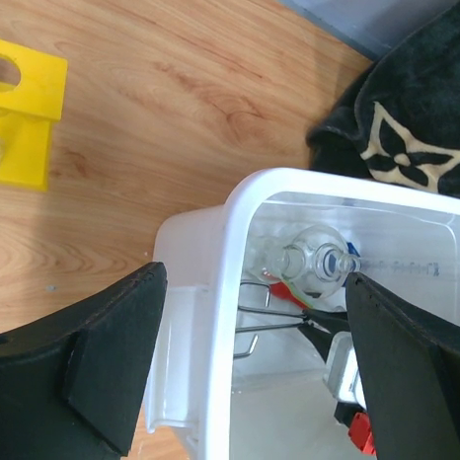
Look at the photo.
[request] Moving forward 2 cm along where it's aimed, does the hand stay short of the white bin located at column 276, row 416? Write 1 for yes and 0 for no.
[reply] 1
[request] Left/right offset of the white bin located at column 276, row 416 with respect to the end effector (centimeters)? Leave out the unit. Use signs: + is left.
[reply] -2.4
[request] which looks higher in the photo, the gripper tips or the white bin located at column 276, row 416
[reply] the gripper tips
